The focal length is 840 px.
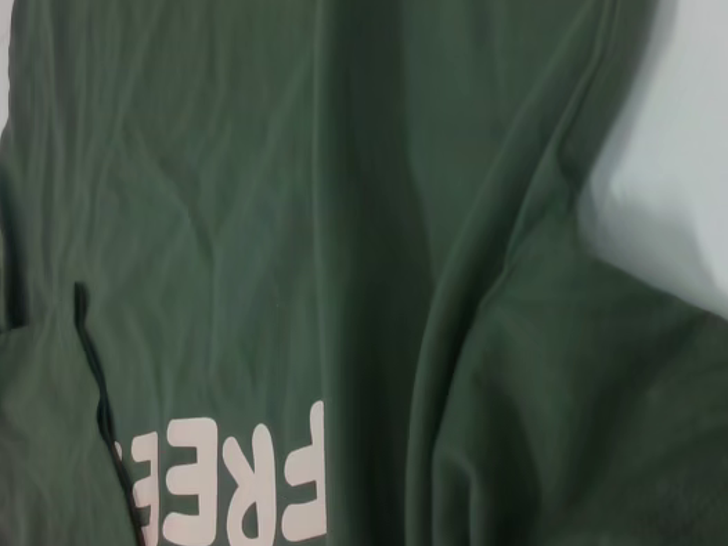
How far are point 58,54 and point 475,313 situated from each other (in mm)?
404

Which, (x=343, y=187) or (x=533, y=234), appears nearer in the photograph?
(x=533, y=234)

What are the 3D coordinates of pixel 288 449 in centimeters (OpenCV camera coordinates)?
(-2.8, 6.6, 31.1)

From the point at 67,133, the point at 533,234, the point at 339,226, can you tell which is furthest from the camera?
the point at 67,133

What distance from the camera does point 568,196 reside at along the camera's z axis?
9.16 inches

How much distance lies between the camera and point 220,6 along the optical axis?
1.312 feet

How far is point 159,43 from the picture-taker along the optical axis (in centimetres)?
44.1

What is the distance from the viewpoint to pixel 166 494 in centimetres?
36.9

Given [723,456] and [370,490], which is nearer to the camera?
[723,456]

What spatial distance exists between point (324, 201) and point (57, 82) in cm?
31.8

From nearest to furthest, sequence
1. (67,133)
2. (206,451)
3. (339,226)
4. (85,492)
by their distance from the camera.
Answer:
(339,226) → (206,451) → (85,492) → (67,133)

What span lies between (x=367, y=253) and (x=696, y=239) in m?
0.11

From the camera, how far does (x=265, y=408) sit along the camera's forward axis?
32.6cm

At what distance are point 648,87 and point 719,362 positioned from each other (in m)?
0.08

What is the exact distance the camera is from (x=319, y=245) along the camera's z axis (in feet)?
0.95

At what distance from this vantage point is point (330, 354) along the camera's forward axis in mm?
277

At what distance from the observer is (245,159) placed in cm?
36.4

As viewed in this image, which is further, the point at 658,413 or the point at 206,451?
the point at 206,451

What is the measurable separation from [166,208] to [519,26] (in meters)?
0.21

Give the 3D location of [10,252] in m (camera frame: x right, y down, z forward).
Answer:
(-0.225, -0.013, 0.542)

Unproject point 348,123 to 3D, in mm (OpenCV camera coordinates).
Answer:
(-6, -53, 300)

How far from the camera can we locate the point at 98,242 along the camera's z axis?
459 millimetres

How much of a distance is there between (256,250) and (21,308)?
241mm
